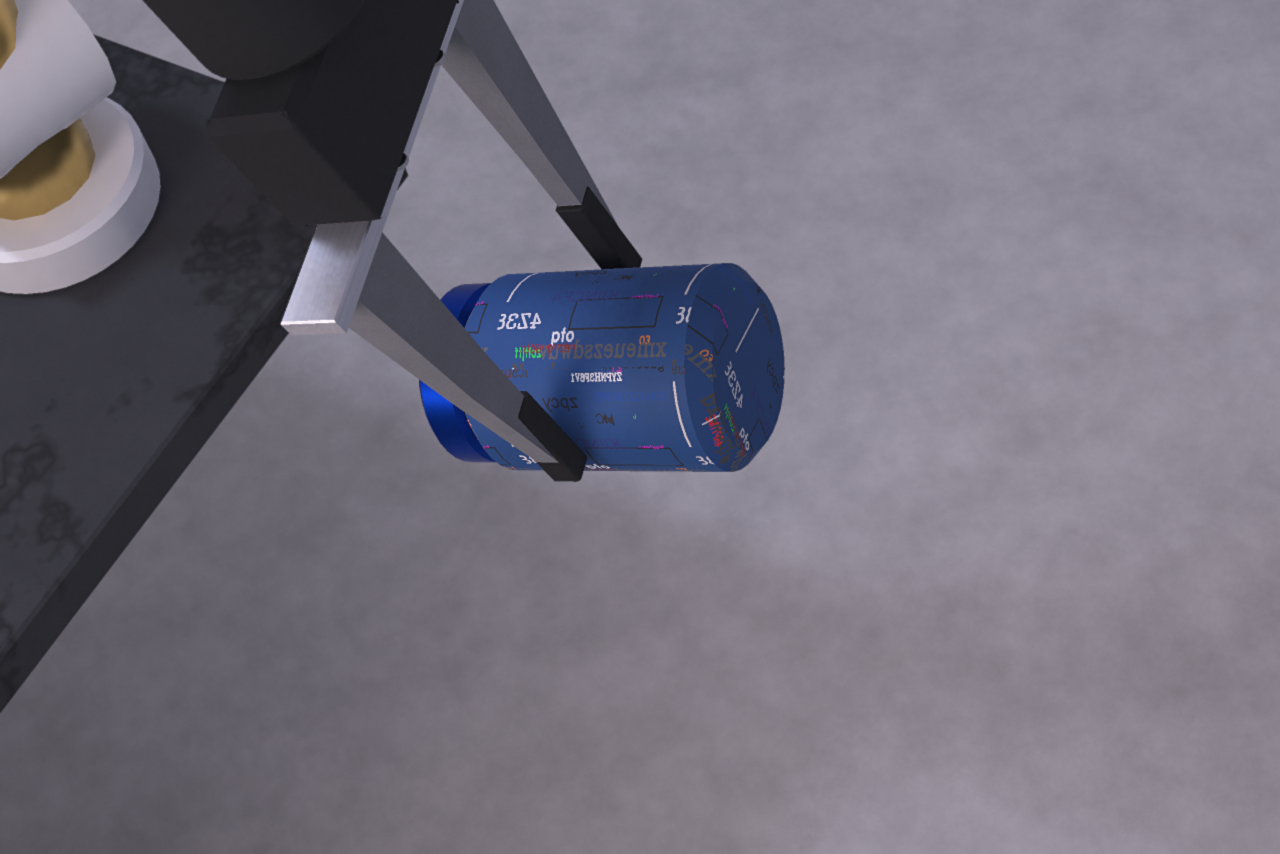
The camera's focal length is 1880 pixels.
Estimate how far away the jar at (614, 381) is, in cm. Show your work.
True span ≈ 6.2 cm
Opposite edges: (609, 269), (619, 470)
Apparent span = sqrt((619 - 609)^2 + (470 - 269)^2) = 201 px
Distance from the camera = focal length * true span / apparent span = 1880 * 6.2 / 201 = 58.0 cm
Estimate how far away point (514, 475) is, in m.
1.738
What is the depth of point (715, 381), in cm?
55.2
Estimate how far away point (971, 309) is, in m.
1.778
